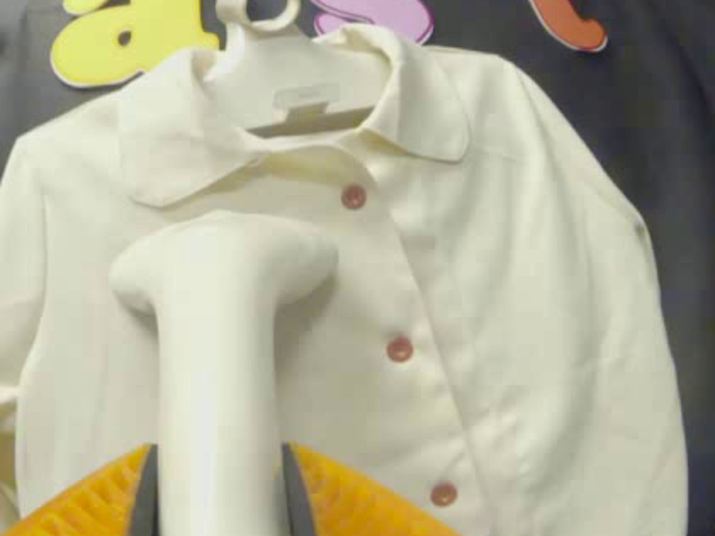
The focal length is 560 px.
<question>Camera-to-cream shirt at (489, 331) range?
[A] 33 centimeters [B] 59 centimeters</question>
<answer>[A] 33 centimeters</answer>
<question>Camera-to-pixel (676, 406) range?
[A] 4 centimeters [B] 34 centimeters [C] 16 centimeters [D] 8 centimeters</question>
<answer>[B] 34 centimeters</answer>
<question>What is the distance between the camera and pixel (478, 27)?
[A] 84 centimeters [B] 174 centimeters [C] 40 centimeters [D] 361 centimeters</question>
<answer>[A] 84 centimeters</answer>
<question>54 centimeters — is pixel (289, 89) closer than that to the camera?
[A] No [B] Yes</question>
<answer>[B] Yes</answer>
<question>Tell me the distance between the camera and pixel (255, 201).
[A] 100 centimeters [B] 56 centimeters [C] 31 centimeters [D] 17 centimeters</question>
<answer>[C] 31 centimeters</answer>
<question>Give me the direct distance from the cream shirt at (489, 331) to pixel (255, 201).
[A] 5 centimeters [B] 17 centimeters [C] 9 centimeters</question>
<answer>[B] 17 centimeters</answer>
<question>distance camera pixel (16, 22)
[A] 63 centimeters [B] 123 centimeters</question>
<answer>[A] 63 centimeters</answer>
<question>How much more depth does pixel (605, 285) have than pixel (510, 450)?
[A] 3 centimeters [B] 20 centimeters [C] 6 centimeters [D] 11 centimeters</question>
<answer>[C] 6 centimeters</answer>
